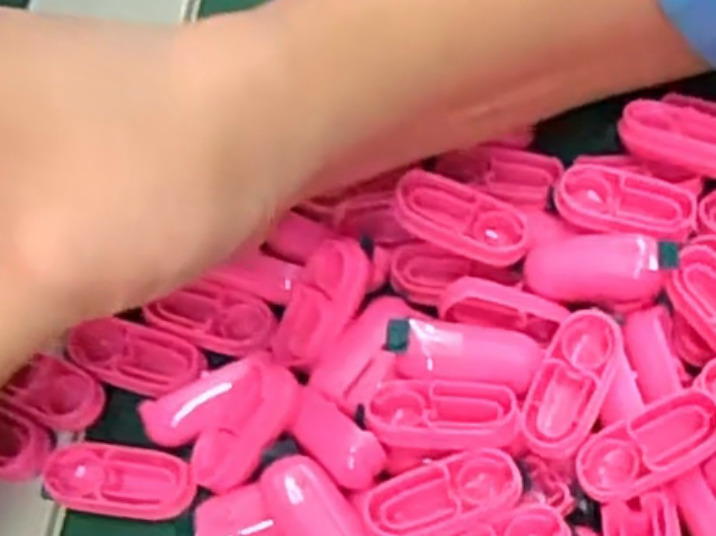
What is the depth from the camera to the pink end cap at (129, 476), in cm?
23.4
